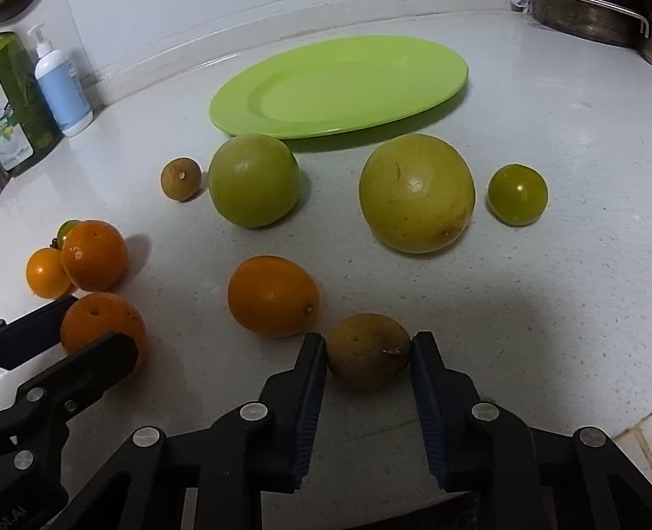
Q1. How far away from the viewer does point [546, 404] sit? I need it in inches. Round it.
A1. 4 in

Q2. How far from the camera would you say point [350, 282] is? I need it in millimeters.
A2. 158 mm

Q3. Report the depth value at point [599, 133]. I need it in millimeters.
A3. 195 mm

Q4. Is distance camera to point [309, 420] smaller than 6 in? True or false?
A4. True

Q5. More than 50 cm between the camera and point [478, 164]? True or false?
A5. False

